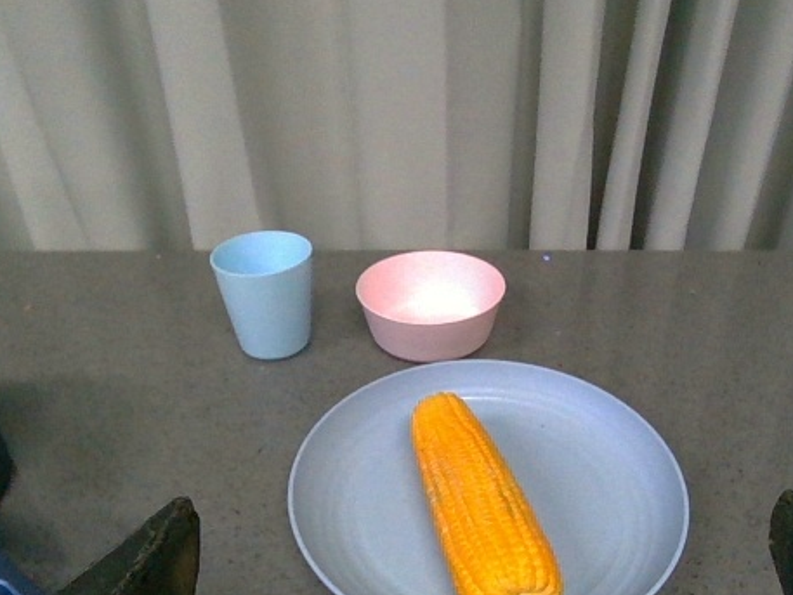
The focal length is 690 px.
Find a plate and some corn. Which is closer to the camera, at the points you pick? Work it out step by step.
Plate: at (601, 479), depth ~ 43.0 cm
Corn: at (504, 568), depth ~ 33.0 cm
Depths: 33.0 < 43.0
Closer to the camera: corn
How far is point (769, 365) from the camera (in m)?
0.547
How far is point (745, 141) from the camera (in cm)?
66.6
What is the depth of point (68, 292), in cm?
66.5
